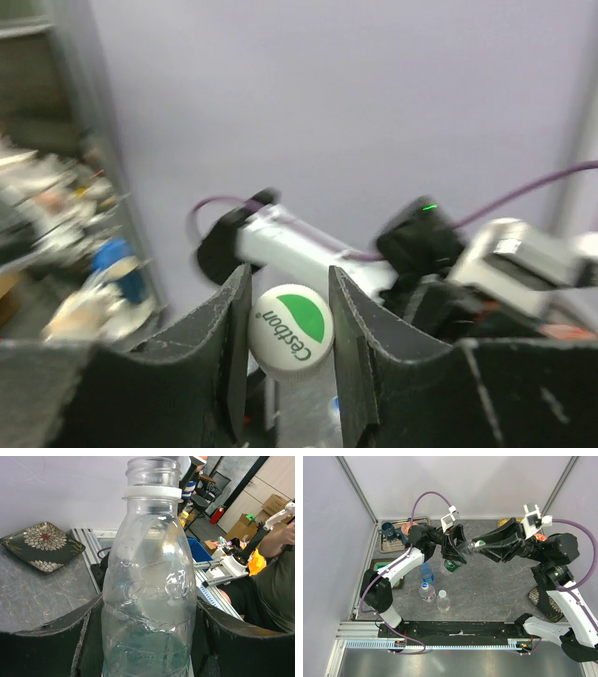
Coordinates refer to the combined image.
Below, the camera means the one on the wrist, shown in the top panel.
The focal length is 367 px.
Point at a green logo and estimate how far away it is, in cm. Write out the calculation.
Location: (309, 314)
Edges: (291, 294), (322, 337)
Apparent size = √((322 - 291)² + (337 - 294)²) = 53 px
Actual size ≈ 1.8 cm
Depth = focal length · actual size / apparent size = 367 · 1.8 / 53 = 12.5 cm
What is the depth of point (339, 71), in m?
0.713
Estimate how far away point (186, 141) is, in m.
0.762
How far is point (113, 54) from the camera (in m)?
0.676
